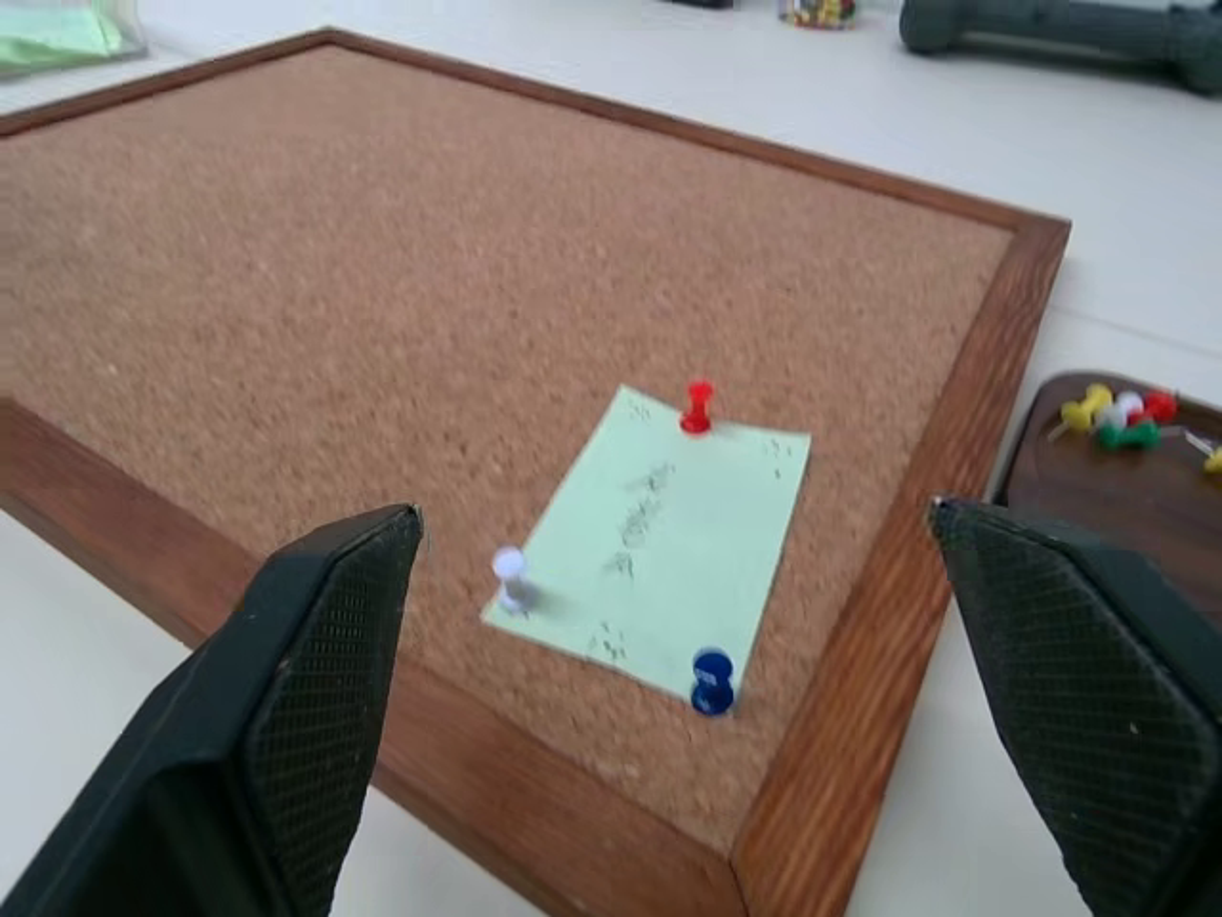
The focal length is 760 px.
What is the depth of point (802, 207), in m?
0.284
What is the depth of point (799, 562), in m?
0.159
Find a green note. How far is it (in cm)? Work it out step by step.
Location: (653, 530)
Opposite edges: (547, 507), (773, 576)
Size in the image = √((773 - 547)² + (576 - 507)²) = 236 px
Physical size ≈ 5.1 cm
Distance from the camera = focal length · physical size / size in the image = 760 · 5.1 / 236 = 16.4 cm
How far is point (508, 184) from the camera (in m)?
0.285
